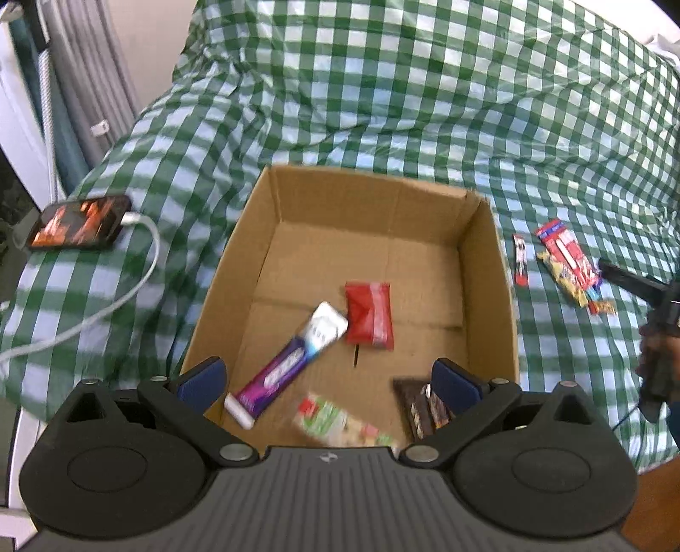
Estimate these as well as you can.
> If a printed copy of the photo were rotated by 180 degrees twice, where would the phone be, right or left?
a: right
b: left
b
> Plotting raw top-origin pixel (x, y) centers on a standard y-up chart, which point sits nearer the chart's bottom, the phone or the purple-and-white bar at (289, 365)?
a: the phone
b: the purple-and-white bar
a
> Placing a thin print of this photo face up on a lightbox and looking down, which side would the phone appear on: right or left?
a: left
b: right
a
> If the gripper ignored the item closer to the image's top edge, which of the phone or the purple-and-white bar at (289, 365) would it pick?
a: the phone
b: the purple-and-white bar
b
